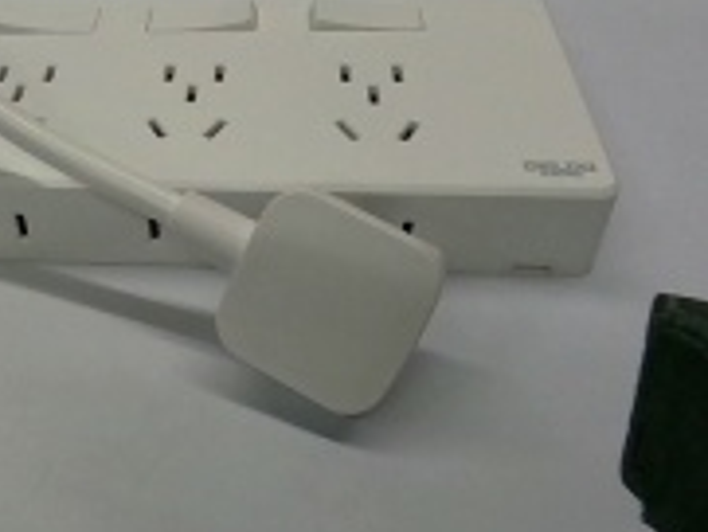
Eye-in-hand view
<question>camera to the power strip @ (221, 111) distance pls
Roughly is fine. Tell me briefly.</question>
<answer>Depth: 20 cm.</answer>
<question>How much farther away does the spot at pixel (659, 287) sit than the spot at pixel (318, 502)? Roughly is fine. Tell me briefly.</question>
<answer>Around 5 cm, I think.</answer>
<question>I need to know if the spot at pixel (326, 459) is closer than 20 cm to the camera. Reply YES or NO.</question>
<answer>YES</answer>
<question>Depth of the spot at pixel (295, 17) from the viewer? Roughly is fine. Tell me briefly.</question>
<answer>I'd say 23 cm.</answer>
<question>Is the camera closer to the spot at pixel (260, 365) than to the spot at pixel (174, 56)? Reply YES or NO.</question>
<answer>YES</answer>
